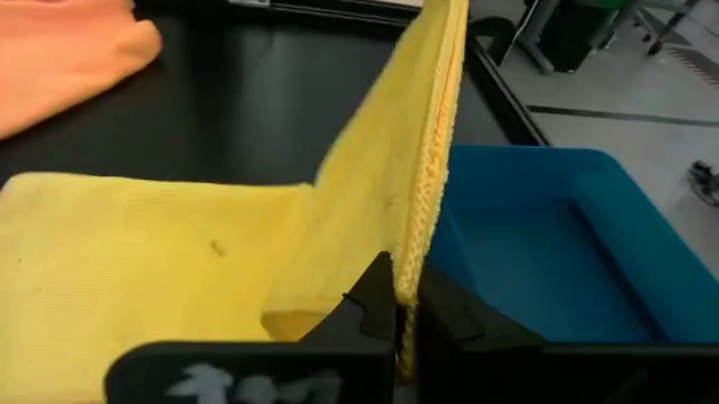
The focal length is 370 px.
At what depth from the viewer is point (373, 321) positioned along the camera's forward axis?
6.4 centimetres

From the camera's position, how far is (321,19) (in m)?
0.480

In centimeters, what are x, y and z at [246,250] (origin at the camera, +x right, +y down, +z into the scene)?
(-7.9, 3.2, 25.2)

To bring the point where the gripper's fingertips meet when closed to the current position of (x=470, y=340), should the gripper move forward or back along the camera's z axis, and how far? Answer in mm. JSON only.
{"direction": "back", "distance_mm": 51}

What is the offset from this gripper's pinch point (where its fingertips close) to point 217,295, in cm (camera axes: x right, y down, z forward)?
(-10.2, 4.0, 12.2)

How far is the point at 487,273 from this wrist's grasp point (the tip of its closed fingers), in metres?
0.212

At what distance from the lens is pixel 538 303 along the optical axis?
28.8 centimetres

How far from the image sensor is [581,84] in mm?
2511

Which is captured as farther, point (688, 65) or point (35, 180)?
point (688, 65)

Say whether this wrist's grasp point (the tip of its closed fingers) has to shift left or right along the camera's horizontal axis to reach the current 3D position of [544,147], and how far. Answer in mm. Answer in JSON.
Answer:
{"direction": "right", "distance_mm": 142}

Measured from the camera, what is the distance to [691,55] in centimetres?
323.8

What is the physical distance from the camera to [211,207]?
0.267 m

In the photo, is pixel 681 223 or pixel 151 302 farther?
pixel 681 223

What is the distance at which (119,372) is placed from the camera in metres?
0.035

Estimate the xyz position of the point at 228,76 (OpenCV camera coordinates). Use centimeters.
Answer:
(-13.9, -13.4, 38.0)

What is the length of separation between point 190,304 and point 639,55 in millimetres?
4017

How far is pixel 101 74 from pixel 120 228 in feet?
0.564

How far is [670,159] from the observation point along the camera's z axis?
2.117m

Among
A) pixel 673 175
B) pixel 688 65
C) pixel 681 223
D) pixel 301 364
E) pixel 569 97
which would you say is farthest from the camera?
pixel 688 65

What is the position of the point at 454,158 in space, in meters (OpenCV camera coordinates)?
(0.074, -0.036, 0.287)

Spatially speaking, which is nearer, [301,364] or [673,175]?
[301,364]

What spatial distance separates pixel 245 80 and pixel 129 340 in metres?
0.274

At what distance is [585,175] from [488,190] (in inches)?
3.67

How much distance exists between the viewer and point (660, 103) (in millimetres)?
2568

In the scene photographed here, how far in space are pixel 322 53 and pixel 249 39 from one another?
0.286 feet

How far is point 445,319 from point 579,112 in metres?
2.648

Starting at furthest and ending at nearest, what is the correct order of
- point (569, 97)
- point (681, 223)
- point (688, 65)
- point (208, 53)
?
1. point (688, 65)
2. point (569, 97)
3. point (681, 223)
4. point (208, 53)
